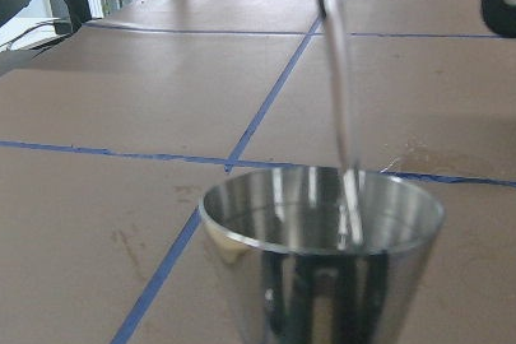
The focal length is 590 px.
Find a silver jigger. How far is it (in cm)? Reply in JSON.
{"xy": [320, 306], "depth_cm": 14.1}
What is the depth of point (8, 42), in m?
1.31
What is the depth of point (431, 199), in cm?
19.6
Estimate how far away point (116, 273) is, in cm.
43.4
